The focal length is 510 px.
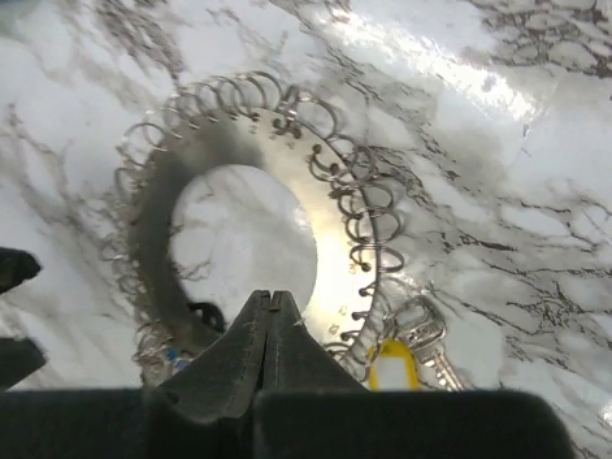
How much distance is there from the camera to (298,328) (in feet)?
0.363

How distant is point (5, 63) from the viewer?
12.13 inches

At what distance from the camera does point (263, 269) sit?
9.78 inches

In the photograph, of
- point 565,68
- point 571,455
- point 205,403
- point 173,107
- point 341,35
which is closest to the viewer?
point 571,455

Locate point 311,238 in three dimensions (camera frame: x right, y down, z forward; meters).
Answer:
(0.002, 0.004, 0.235)

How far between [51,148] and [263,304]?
233 millimetres

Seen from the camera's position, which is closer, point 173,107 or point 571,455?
point 571,455

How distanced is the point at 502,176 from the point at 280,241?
102mm

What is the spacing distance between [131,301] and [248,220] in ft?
0.313

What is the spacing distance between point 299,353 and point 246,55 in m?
0.176

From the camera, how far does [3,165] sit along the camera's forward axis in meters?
0.324

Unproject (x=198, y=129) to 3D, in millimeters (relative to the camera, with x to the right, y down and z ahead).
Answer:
(-54, -50, 252)

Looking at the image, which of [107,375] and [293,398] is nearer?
[293,398]

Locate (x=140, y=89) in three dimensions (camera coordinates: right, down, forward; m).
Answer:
(-0.086, -0.073, 0.265)

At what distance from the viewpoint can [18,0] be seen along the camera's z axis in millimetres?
295

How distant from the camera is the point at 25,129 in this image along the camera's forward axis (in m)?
0.309

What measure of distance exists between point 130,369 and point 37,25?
0.686 ft

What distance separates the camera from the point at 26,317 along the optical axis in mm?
337

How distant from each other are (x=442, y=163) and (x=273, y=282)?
0.097 meters

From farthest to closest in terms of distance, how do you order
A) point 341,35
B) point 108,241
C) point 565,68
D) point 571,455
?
1. point 108,241
2. point 341,35
3. point 565,68
4. point 571,455

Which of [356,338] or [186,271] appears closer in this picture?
[356,338]

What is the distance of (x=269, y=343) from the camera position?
101 mm

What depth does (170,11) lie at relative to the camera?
0.820 feet
